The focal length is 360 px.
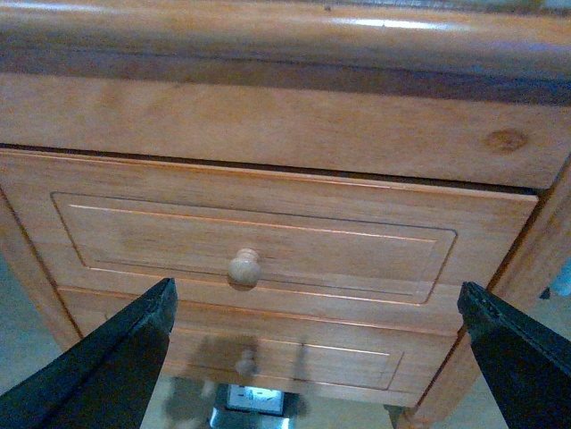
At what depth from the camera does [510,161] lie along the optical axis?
0.678 feet

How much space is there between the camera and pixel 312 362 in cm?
37.0

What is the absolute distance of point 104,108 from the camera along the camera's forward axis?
0.693 ft

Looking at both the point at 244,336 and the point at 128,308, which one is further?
the point at 244,336

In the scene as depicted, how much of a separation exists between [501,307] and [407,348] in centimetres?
27.9

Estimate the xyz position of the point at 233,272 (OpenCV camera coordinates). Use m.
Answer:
(-0.041, 0.041, 0.282)

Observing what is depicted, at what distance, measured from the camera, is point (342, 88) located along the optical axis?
188 millimetres

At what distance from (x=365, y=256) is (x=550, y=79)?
15.0 centimetres

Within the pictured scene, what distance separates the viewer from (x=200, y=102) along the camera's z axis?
20.2 cm

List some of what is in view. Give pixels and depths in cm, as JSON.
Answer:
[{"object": "knob", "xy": [243, 266], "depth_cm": 27.5}]

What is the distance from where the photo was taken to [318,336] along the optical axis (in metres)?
0.34

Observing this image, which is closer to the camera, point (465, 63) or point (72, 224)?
point (465, 63)

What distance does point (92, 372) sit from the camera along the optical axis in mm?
66

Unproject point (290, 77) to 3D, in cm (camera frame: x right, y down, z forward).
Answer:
(0.3, -7.5, 18.7)

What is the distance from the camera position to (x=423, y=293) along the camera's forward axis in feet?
0.94

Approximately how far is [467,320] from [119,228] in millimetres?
255

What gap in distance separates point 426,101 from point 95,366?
18.8 cm
